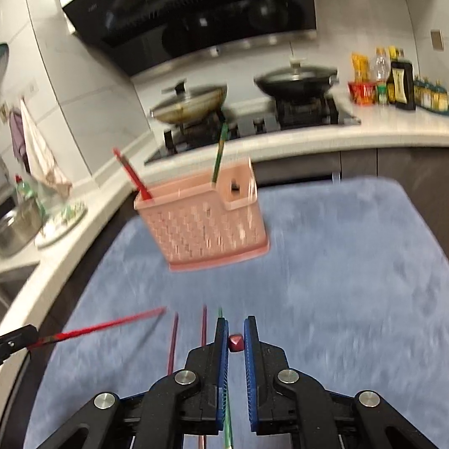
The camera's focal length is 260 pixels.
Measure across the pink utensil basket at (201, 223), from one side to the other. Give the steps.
Physical size ≈ 15.9 cm
Edges: (190, 175), (214, 266)
Size in the image = √((214 − 190)² + (266 − 175)²) = 94 px
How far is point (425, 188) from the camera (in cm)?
69.3
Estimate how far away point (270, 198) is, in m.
0.558
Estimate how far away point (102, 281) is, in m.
0.508
